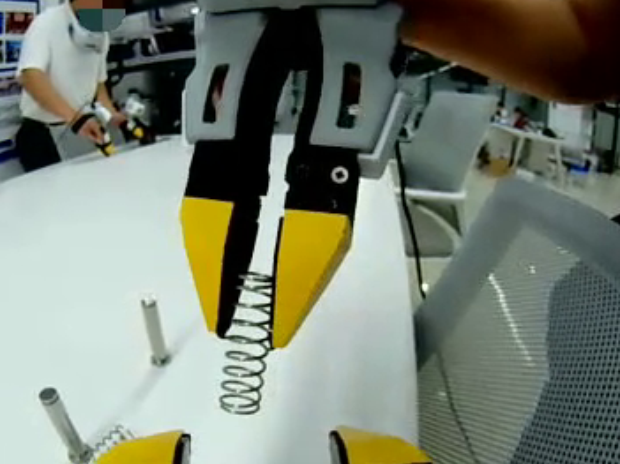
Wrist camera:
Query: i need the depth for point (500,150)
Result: Maybe 447.7cm.
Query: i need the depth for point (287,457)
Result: Maybe 19.5cm.
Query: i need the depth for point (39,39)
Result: Maybe 94.0cm.
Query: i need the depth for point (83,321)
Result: Maybe 29.9cm.
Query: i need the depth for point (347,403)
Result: Maybe 24.2cm.
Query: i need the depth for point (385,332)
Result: Maybe 32.2cm.
